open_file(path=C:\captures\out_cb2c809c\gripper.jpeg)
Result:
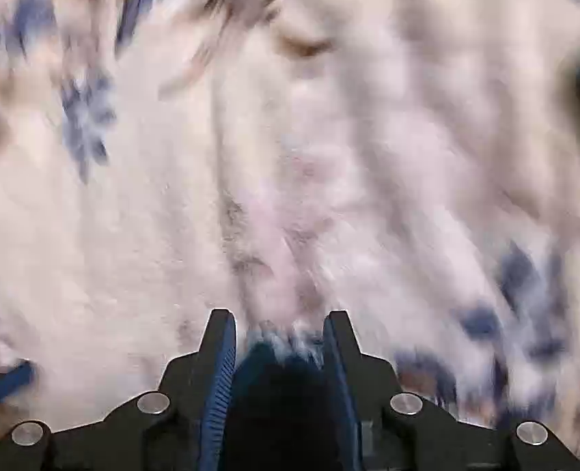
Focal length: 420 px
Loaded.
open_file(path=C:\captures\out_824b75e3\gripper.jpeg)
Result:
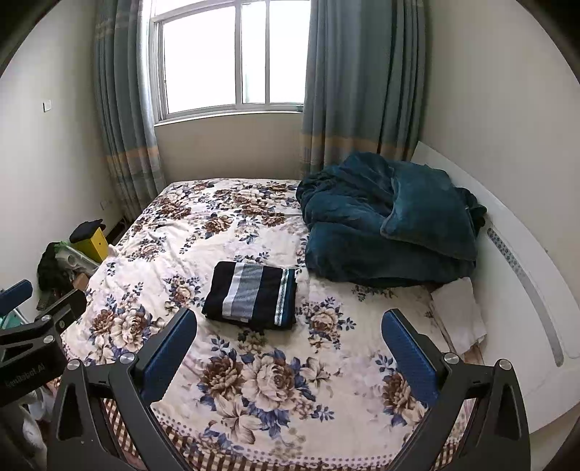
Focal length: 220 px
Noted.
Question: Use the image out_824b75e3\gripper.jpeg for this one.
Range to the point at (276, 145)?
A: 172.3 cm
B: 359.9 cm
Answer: A

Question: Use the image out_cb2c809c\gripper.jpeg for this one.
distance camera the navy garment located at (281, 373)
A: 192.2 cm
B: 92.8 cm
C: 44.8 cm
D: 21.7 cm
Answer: D

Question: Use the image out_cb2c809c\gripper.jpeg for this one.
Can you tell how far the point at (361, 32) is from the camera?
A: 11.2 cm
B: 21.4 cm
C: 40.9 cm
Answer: B

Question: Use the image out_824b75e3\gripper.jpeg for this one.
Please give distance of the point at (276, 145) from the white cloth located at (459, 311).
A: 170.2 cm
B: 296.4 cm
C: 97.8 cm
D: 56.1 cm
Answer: A

